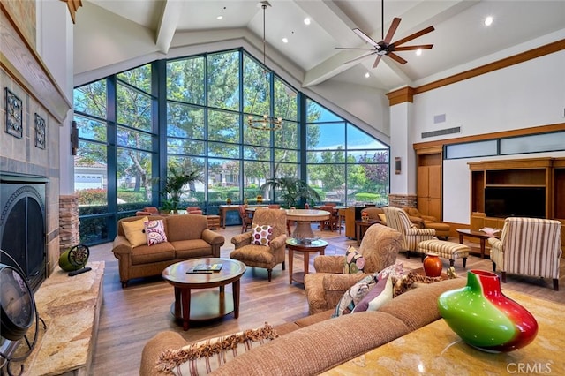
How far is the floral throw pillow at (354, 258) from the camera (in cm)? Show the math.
Edge pixels: (352, 246), (352, 273)
Actual size ≈ 26.5 cm
Apparent size = 273 - 246 = 27 px
Focal length ≈ 270 px
Depth = focal length · actual size / apparent size = 270 · 26.5 / 27 = 265.0 cm
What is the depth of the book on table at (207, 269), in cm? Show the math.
Edge pixels: (191, 269), (222, 267)
Actual size ≈ 33.5 cm
Apparent size = √((222 - 191)² + (269 - 267)²) = 31 px
Depth = focal length · actual size / apparent size = 270 · 33.5 / 31 = 291.8 cm
